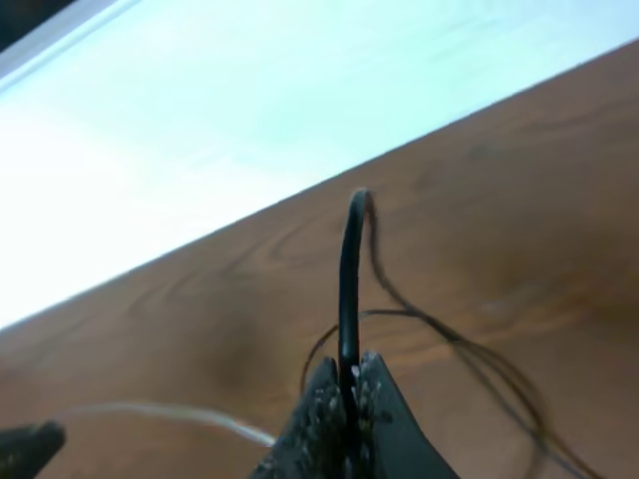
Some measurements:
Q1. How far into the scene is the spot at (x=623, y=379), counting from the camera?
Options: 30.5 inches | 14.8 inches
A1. 14.8 inches

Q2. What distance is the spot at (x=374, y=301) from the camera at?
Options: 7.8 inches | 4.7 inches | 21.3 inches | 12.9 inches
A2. 21.3 inches

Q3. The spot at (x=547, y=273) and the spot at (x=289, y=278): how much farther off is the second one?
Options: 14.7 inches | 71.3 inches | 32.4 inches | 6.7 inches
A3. 6.7 inches

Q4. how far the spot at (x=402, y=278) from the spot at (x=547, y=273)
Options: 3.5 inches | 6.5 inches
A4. 6.5 inches

